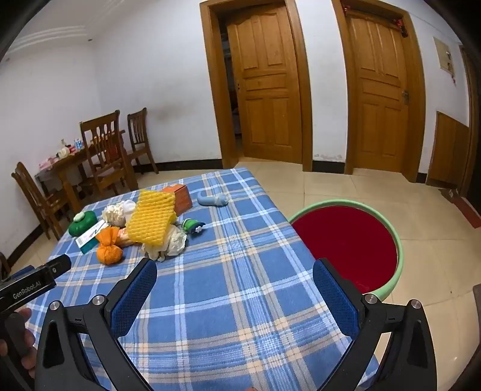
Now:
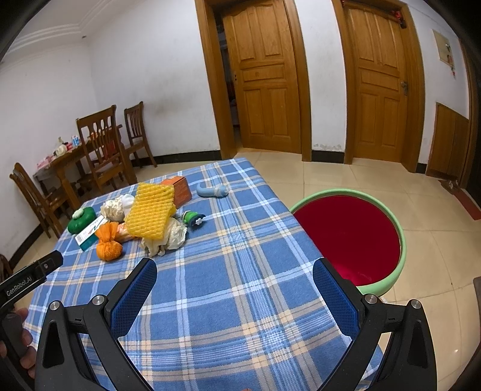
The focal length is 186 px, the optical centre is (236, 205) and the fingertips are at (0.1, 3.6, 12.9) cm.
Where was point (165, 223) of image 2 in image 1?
[166, 229]
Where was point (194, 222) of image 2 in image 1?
[193, 230]
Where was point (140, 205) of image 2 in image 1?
[142, 212]
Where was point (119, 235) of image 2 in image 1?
[120, 239]
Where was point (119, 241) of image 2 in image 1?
[119, 245]
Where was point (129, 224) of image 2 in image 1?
[130, 230]
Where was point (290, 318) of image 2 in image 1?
[286, 325]
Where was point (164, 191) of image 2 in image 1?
[166, 198]
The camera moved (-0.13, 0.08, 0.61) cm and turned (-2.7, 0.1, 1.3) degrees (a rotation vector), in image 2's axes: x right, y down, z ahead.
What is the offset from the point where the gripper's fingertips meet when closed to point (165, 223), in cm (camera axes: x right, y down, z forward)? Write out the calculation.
In image 1: (166, 229)
Lens distortion: small
Corrected for the turn = (166, 229) rotated by (2.7, -0.1, -1.3) degrees = (166, 222)
Parallax in x = 166 - 165 = 1 px, too small to triangulate
Depth by eye: about 24.6 cm
Right of the camera: about -9.9 cm
Down from the camera: about 2.5 cm
From the fingertips = (right, down, depth) - fingertips = (-9.9, 2.5, 24.6) - (0.1, 3.6, 12.9) = (-10.0, -1.1, 11.7) cm
Between the fingers? no
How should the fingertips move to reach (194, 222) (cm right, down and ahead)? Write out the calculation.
In image 1: (193, 230)
Lens distortion: small
Corrected for the turn = (193, 230) rotated by (2.7, -0.1, -1.3) degrees = (193, 222)
Parallax in x = 193 - 194 = -1 px, too small to triangulate
Depth by eye: about 28.5 cm
Right of the camera: about -6.6 cm
Down from the camera: about 2.7 cm
From the fingertips = (right, down, depth) - fingertips = (-6.6, 2.7, 28.5) - (0.1, 3.6, 12.9) = (-6.7, -0.9, 15.6) cm
Between the fingers? no
